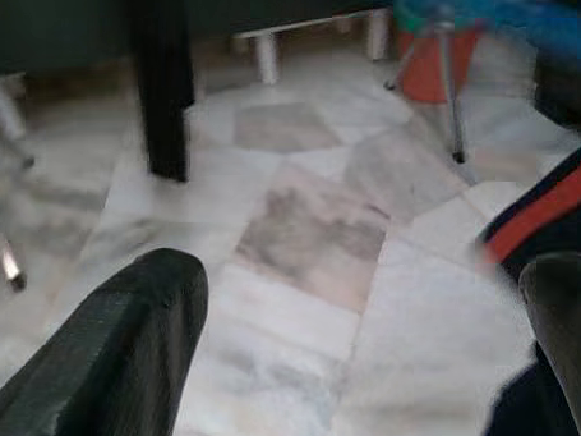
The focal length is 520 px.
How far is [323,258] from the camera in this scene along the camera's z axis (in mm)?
1088

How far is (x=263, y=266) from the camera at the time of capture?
108.4cm

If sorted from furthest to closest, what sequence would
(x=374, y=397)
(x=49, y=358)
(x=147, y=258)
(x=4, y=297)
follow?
(x=4, y=297), (x=374, y=397), (x=147, y=258), (x=49, y=358)

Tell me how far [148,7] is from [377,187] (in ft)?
2.046

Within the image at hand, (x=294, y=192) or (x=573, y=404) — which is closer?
(x=573, y=404)

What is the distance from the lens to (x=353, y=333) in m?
0.949

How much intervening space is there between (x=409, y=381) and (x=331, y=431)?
16.2cm

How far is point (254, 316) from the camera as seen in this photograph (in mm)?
991

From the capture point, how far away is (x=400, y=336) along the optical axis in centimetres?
93.5

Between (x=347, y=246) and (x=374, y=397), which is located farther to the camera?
(x=347, y=246)

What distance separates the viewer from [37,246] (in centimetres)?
117.1

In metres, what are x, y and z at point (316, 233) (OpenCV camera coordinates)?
(0.060, 0.034, 1.145)

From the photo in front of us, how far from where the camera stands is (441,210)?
3.864 ft

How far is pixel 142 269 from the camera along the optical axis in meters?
0.086

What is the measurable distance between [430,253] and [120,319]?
3.493 feet

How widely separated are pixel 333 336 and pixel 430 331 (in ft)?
0.598

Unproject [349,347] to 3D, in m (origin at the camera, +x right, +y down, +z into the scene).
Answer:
(0.109, 0.235, 0.927)

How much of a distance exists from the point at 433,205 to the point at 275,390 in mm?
582

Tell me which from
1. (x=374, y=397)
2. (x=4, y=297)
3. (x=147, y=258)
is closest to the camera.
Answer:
(x=147, y=258)

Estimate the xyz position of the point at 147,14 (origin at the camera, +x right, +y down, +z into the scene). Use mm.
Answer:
(-259, -372, 988)

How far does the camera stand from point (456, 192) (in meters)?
1.220

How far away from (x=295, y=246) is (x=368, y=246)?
15.8 cm

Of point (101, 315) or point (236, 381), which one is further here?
point (236, 381)
